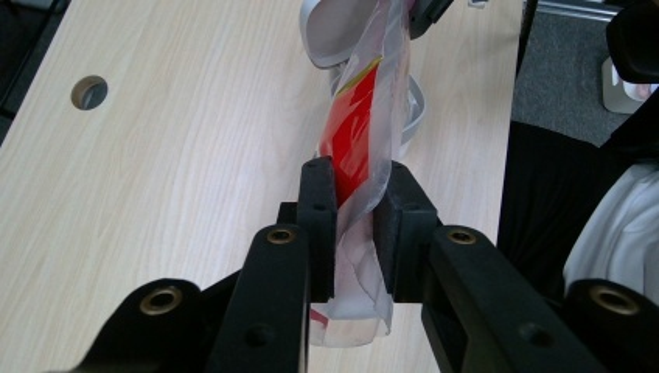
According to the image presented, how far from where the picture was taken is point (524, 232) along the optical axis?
42.3 centimetres

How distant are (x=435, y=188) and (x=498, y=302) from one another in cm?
32.4

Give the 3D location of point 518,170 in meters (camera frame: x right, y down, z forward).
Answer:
(0.251, -0.021, 0.441)

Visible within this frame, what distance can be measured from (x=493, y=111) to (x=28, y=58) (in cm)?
156.2

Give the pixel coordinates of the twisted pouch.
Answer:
(358, 123)

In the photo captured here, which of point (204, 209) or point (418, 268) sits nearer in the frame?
point (418, 268)

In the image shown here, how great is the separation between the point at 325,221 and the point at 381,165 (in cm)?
2.4

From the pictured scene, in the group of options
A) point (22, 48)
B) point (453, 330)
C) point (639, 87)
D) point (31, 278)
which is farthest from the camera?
point (22, 48)

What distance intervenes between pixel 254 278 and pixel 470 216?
338 millimetres

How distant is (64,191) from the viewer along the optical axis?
1.293 feet

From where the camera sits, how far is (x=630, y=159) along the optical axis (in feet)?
1.462

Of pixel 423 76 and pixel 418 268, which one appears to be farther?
pixel 423 76

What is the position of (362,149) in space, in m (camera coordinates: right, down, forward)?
(0.011, -0.011, 0.102)

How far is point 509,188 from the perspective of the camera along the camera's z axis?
0.436 meters

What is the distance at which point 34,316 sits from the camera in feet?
1.182

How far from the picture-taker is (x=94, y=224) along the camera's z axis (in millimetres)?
382

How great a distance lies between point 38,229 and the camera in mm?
385

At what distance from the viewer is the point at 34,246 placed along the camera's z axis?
0.380 metres
